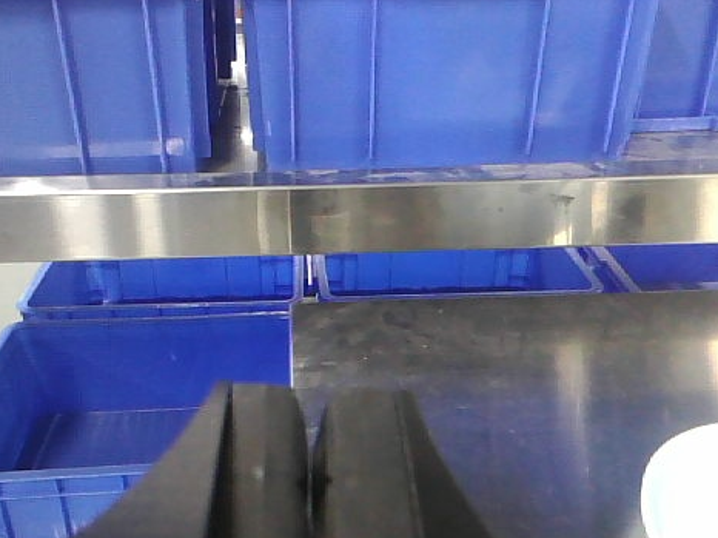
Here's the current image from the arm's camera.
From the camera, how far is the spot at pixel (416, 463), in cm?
9.5 centimetres
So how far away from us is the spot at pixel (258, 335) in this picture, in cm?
113.7 centimetres
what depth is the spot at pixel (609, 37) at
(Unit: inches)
24.8 inches
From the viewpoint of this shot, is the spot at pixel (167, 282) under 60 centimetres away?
nope
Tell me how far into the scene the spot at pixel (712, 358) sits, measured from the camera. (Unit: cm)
57.8 centimetres
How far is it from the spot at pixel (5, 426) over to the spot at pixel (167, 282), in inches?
18.1 inches
